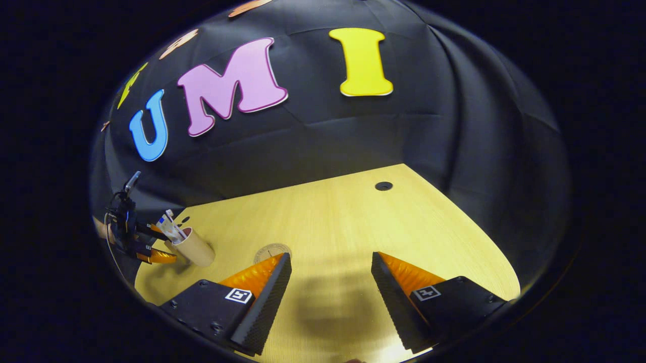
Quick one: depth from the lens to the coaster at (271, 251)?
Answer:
~12.0in
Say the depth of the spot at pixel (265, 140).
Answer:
~17.9in
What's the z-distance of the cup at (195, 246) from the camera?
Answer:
~10.4in
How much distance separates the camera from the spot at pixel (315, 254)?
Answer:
~11.1in
